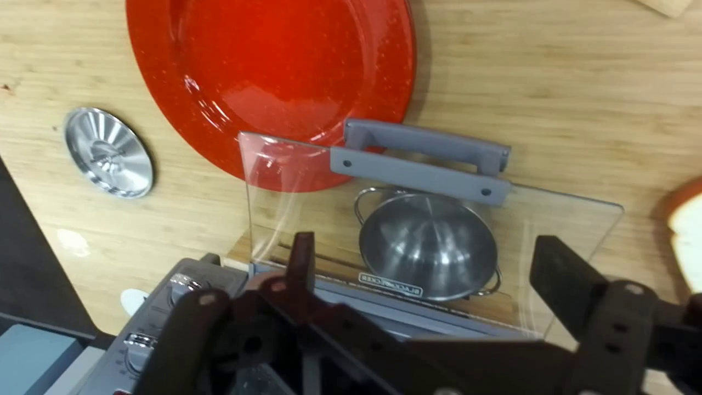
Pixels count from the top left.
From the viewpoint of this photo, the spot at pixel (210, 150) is 39.6cm away.
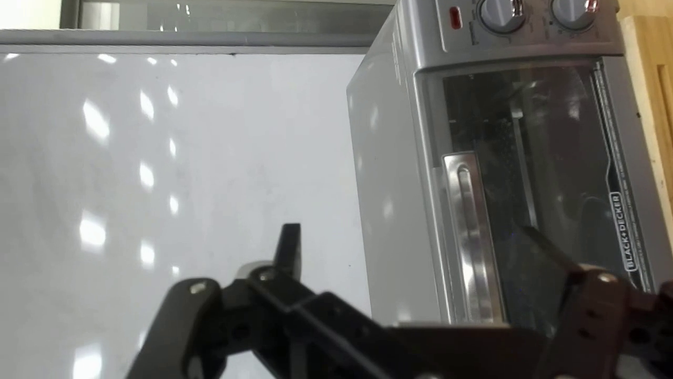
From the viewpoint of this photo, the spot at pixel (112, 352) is 70.4cm away.
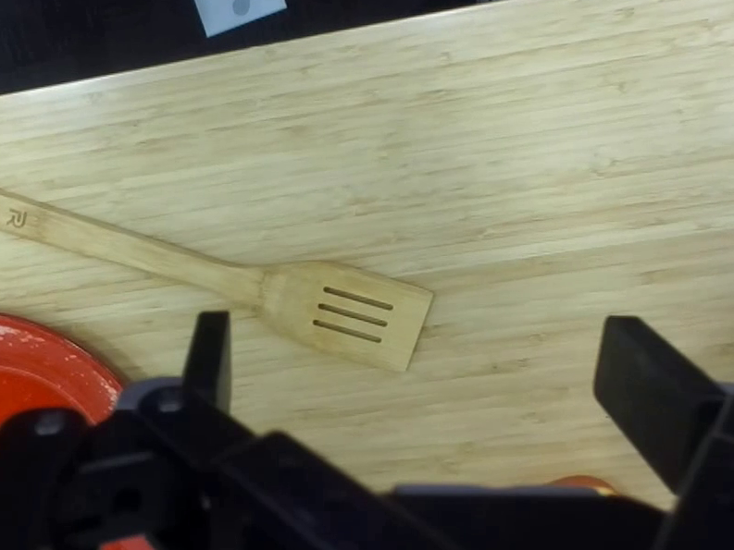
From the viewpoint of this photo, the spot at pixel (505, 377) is 44.8cm away.
